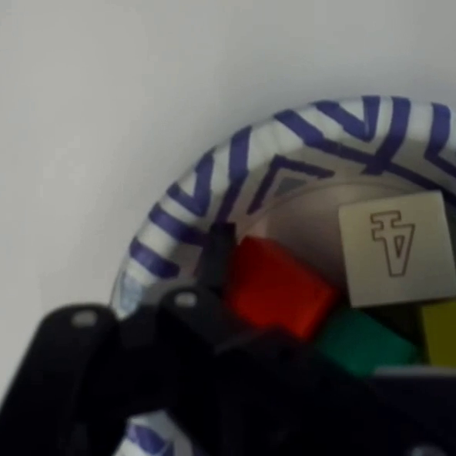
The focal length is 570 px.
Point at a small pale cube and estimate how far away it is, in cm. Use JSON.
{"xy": [398, 258], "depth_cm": 17.3}
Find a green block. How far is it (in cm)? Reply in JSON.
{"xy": [357, 343], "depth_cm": 17.7}
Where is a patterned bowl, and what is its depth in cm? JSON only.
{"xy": [371, 146], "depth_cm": 17.2}
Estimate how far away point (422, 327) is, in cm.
17.9
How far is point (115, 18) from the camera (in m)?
0.20
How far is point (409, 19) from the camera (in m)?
0.20
